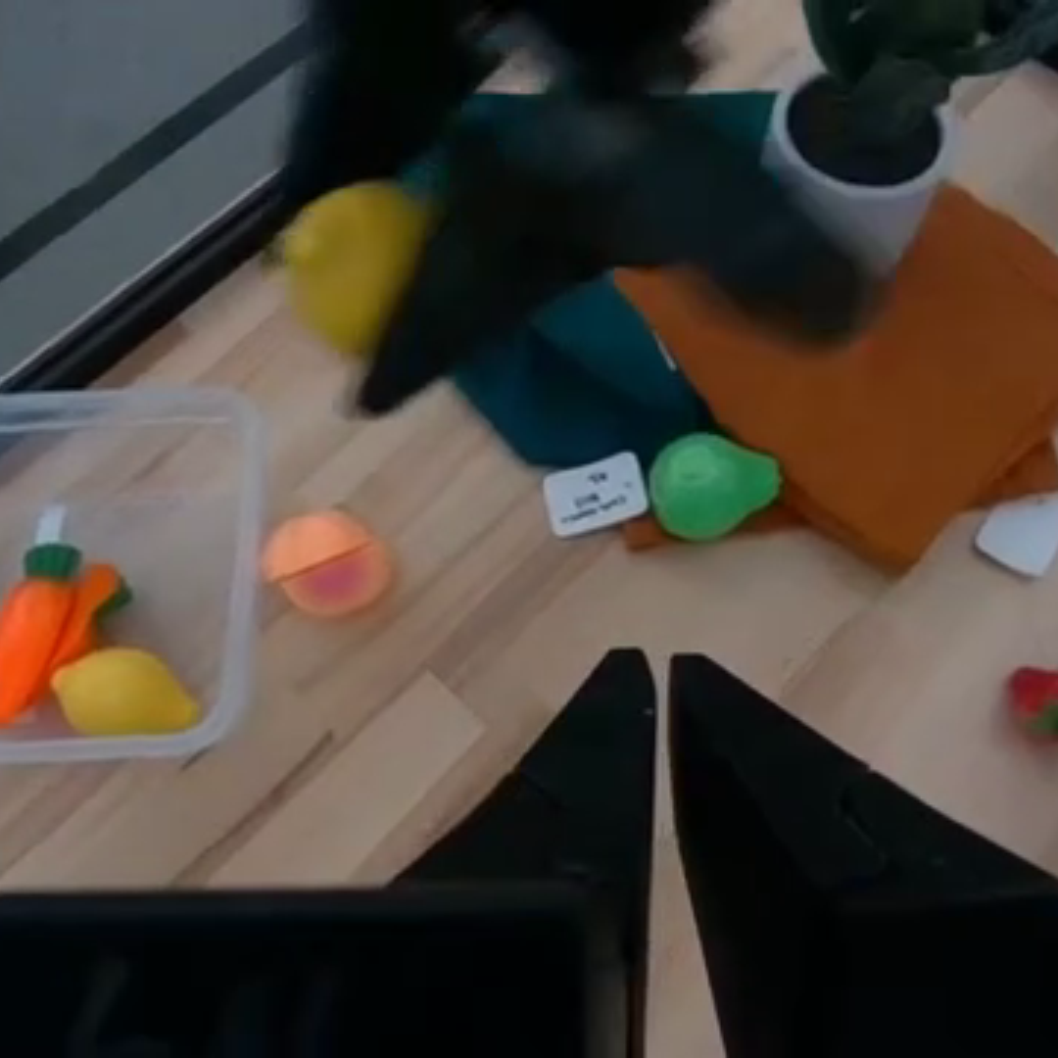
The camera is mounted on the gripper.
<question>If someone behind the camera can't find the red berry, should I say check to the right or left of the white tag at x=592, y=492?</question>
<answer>Right</answer>
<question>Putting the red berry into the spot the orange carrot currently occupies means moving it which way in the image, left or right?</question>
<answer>Left</answer>
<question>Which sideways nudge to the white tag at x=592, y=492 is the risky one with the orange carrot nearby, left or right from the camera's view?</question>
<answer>Left</answer>
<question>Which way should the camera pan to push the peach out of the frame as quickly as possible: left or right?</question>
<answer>Right</answer>
